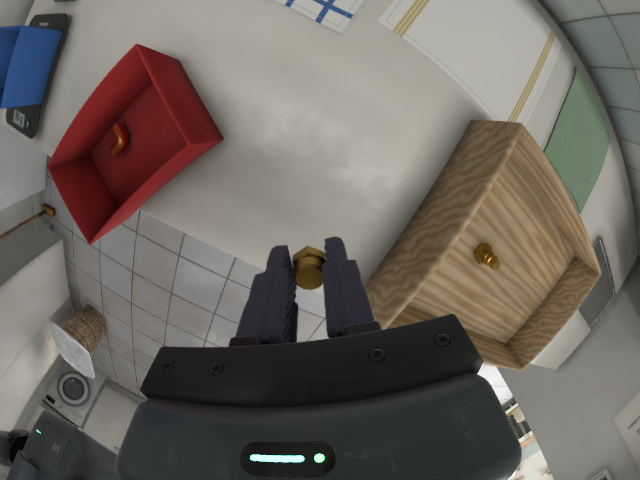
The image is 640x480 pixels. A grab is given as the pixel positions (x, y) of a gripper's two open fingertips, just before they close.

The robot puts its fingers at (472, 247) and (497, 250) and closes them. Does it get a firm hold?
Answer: Yes

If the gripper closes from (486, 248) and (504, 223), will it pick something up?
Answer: No

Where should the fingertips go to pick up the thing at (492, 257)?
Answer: [[465, 268], [500, 238]]

